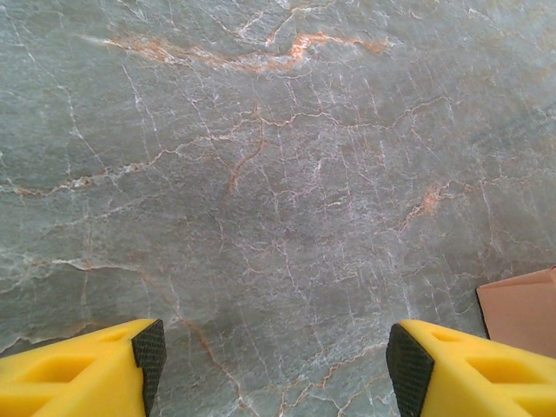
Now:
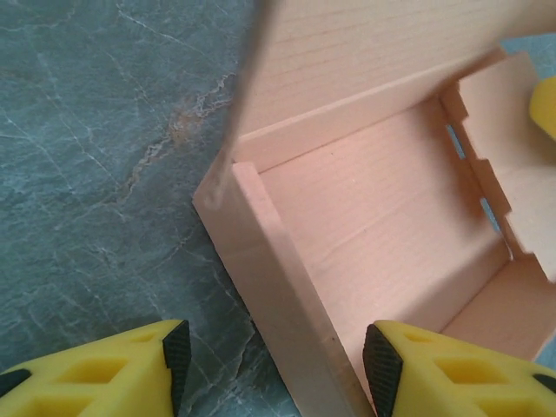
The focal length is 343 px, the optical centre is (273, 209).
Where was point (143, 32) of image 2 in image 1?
[419, 143]
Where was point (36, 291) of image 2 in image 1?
[363, 262]
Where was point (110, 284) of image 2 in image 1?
[390, 275]
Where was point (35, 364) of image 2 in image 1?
on the gripper
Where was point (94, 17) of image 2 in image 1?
[401, 128]
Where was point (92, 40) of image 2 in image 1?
[400, 140]
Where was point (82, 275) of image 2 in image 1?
[380, 263]
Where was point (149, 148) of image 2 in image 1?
[414, 207]
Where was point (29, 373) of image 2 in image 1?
on the gripper
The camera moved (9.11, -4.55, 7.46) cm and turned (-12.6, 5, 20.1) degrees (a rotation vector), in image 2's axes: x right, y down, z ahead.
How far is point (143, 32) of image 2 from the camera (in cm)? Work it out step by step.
Match in image 1: (419, 143)
Lens distortion: small
Without the rotation = (419, 143) rotated by (12.6, -5, -20.1) degrees = (350, 20)
Shift in x = 350 - 143 = 207 px
Pixels from centre = 350 - 273 = 77 px
Depth = (focal length * move right - pixels from centre * move ahead) / shift = (343 * 9.11 - 77 * 7.46) / 207 = (3124.73 - 574.42) / 207 = 2550.31 / 207 = 12.3 cm
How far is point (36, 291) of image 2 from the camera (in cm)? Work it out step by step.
Match in image 1: (363, 262)
Lens distortion: small
Without the rotation = (363, 262) rotated by (12.6, -5, -20.1) degrees = (331, 159)
Shift in x = 331 - 36 = 295 px
Pixels from centre = 331 - 273 = 58 px
Depth = (focal length * move right - pixels from centre * move ahead) / shift = (343 * 9.11 - 58 * 7.46) / 295 = (3124.73 - 432.68) / 295 = 2692.05 / 295 = 9.1 cm
